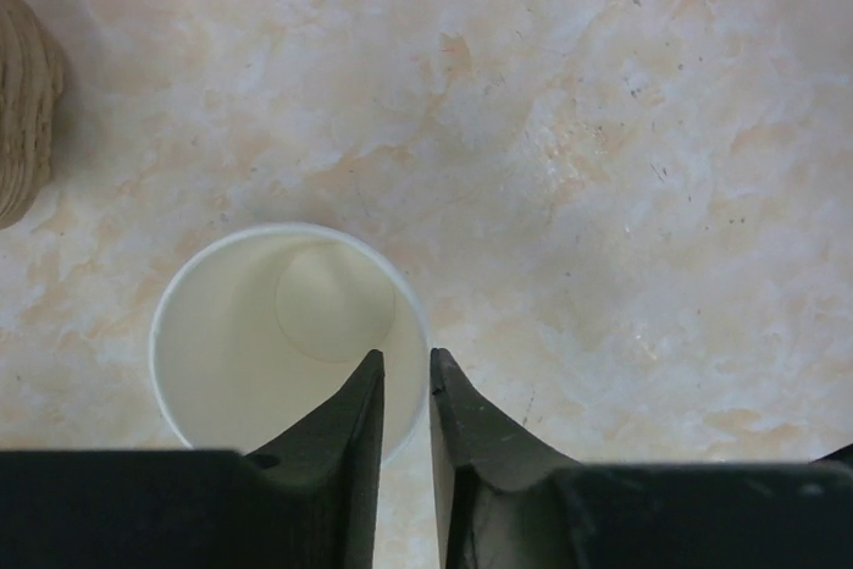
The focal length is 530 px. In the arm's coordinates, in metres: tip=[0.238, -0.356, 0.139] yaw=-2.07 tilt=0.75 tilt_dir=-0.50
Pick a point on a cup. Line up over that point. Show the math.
Cup: at (288, 298)
Going straight down, the gripper lands at: (405, 303)
Error right in the image ≈ -0.060 m
Error up in the image ≈ 0.002 m
Image right, in the arm's axes = (cos(yaw), sin(yaw)) = (cos(-2.07), sin(-2.07)) = (-0.479, -0.878)
Image up, in the arm's axes = (-sin(yaw), cos(yaw)) = (0.878, -0.479)
Move = error right × image right + error up × image up = -0.060 × (-0.479, -0.878) + 0.002 × (0.878, -0.479) = (0.030, 0.052) m
Target = tip + move = (0.238, -0.356) + (0.030, 0.052) = (0.268, -0.304) m
Distance to move = √(0.030² + 0.052²) = 0.060 m
Lined up already (within 0.02 m)? 0.060 ≥ 0.02, so no
